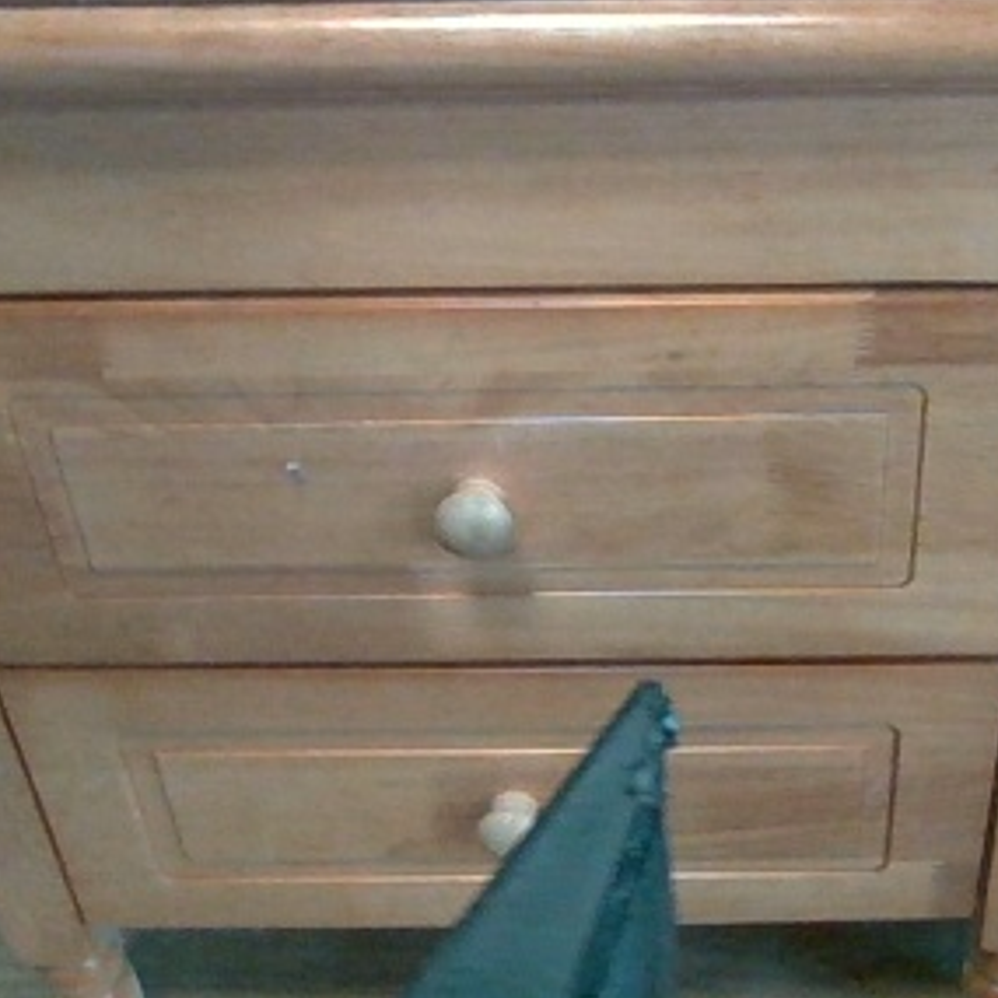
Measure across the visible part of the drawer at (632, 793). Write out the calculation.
True size ≈ 37.4 cm
Edges: (41, 798), (990, 790)
Size in pixels = sqrt((990 - 41)^2 + (798 - 790)^2) = 949 px
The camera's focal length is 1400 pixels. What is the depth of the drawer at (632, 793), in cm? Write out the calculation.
Distance = focal length * true size / size in pixels = 1400 * 37.4 / 949 = 55.2 cm
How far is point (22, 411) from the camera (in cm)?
44.7
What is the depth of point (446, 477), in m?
0.465
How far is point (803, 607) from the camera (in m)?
0.500
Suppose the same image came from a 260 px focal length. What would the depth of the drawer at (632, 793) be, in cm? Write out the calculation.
Distance = focal length * true size / size in pixels = 260 * 37.4 / 949 = 10.2 cm
